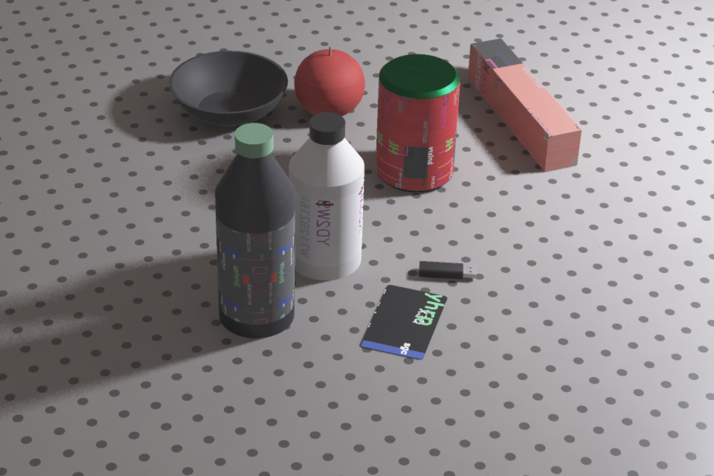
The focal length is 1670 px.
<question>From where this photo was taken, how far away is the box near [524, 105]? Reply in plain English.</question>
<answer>The box near [524, 105] lies at roughly 5.2 ft from the camera.</answer>
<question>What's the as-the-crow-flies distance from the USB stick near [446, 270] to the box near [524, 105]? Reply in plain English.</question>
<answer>distance from the USB stick near [446, 270] to the box near [524, 105] is roughly 0.8 ft</answer>
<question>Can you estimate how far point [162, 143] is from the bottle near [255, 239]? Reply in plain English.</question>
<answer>Point [162, 143] lies at a distance from the bottle near [255, 239] of about 1.1 ft.</answer>
